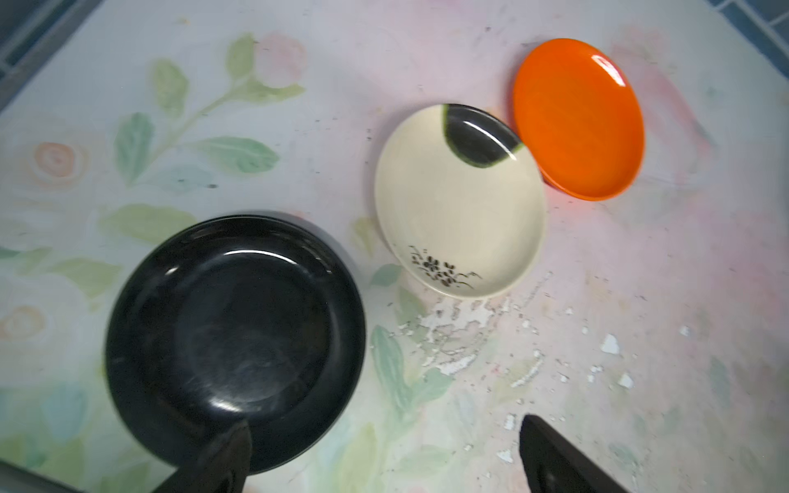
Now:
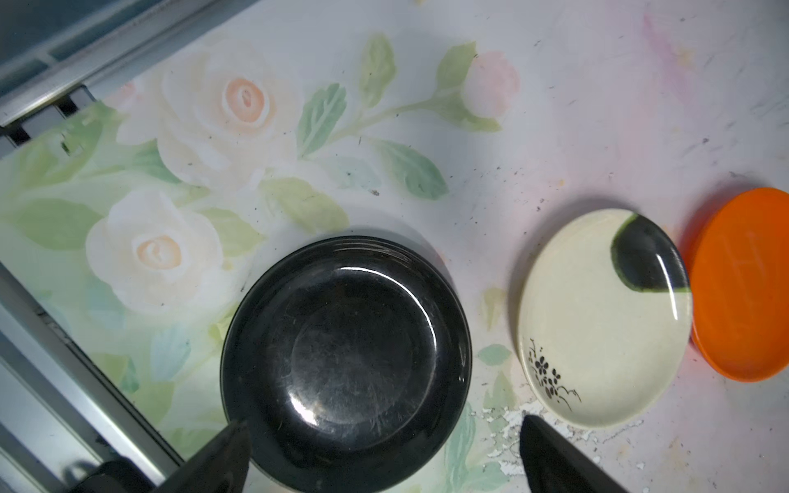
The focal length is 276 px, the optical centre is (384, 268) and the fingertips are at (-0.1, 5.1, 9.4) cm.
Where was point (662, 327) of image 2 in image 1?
[521, 185]
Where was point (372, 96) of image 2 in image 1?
[176, 109]
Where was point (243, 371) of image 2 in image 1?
[140, 394]
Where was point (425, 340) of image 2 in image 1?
[312, 289]
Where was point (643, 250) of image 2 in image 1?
[473, 131]
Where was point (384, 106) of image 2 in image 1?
[189, 113]
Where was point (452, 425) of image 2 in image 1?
[361, 351]
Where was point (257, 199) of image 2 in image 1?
[100, 237]
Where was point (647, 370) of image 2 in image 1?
[526, 226]
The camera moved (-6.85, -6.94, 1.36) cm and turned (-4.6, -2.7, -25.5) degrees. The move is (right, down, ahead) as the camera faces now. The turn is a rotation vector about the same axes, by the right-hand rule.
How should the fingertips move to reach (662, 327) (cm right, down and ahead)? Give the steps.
In image 1: (521, 185)
Lens distortion: small, but non-square pixels can throw off triangulation
Depth by eye ≈ 22.4 cm
Right of the camera ≈ 22.7 cm
Down from the camera ≈ 4.3 cm
From the fingertips = (right, down, depth) − fingertips = (22.7, 4.3, 22.4) − (-0.1, 5.1, 9.4) = (22.8, -0.8, 13.0) cm
Between the fingers? no
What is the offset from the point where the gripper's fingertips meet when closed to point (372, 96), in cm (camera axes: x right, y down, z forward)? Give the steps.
In image 1: (176, 109)
Lens distortion: small
Without the rotation = (176, 109) rotated by (4.6, 2.7, 25.5) degrees = (278, 8)
Disparity in x = 278 − 372 = -94 px
Pixels from centre = 278 − 384 = -106 px
Depth = (focal length × move right − pixels from centre × move ahead) ÷ disparity = (276 × (-6.85) − (-106) × 1.36) ÷ (-94) = (-1890.6 − (-144.16)) ÷ (-94) = -1746.44 ÷ (-94) = 18.6 cm
Right of the camera ≈ -0.8 cm
Down from the camera ≈ -10.9 cm
From the fingertips = (right, down, depth) − fingertips = (-0.8, -10.9, 18.6) − (-0.1, 5.1, 9.4) = (-0.7, -16.0, 9.2) cm
Between the fingers? no
